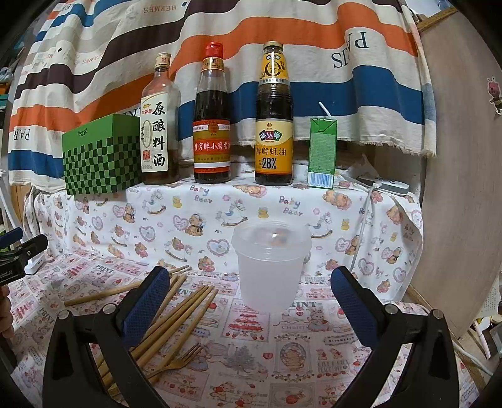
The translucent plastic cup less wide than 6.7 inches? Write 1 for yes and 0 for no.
1

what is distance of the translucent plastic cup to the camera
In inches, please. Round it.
Around 8 inches.

